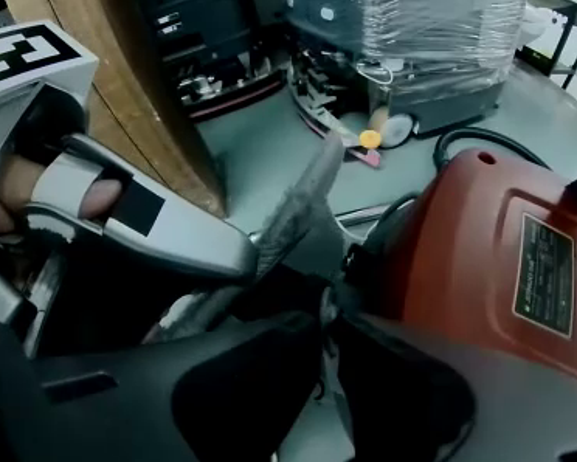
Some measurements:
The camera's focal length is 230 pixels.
- depth at the surface at column 207, row 50: 732 millimetres.
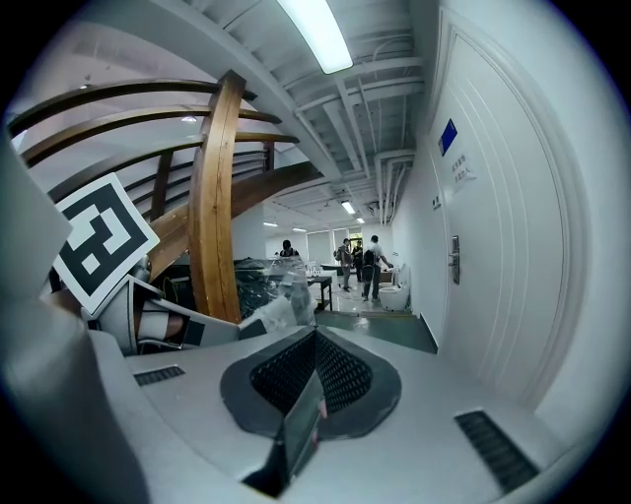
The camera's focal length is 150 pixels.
- depth at the surface at column 449, row 218: 902 millimetres.
